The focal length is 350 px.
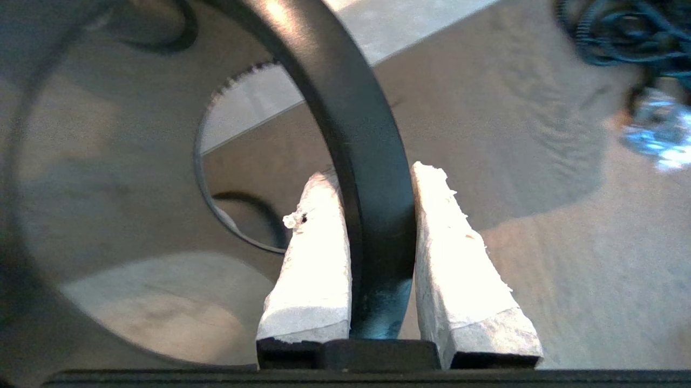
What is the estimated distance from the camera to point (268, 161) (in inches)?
31.05

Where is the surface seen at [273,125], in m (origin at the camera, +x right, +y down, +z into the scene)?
(-0.166, -0.156, 0.792)

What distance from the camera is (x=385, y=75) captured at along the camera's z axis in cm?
80.5

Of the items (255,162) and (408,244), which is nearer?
(408,244)

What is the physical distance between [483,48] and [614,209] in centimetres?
49.0

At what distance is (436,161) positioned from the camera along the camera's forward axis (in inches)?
31.55

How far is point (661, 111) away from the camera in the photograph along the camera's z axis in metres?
0.805

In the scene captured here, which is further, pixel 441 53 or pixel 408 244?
pixel 441 53

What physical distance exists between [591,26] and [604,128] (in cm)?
24.4

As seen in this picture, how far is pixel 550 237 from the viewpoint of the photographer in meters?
0.810

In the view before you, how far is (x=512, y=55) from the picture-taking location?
0.824m

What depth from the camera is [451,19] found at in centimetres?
82.1

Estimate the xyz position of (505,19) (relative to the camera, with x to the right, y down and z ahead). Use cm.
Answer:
(37.7, -41.7, 82.7)

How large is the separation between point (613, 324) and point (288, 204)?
0.806 m

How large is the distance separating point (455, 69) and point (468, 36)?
0.283 feet

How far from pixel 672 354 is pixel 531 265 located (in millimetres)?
397

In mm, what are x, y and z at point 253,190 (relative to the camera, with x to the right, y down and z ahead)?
(-209, -8, 784)

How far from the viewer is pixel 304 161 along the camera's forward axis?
2.597 feet

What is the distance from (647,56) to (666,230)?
1.348 feet

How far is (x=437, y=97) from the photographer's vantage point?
2.656 feet
